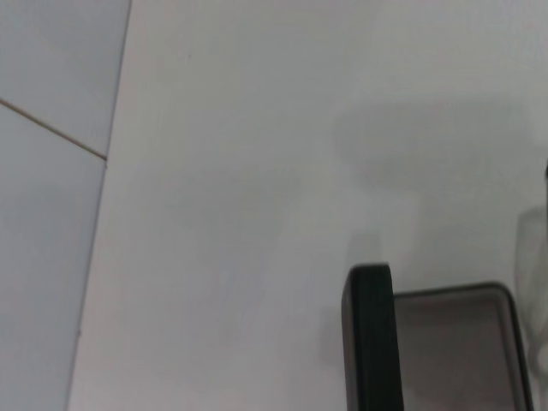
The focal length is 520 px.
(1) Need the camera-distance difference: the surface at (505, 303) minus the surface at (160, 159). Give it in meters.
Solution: -0.157 m
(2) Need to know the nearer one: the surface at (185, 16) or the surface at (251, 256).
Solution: The surface at (251, 256)
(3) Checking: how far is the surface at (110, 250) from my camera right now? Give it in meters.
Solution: 0.394 m
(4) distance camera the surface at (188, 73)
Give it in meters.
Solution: 0.415 m
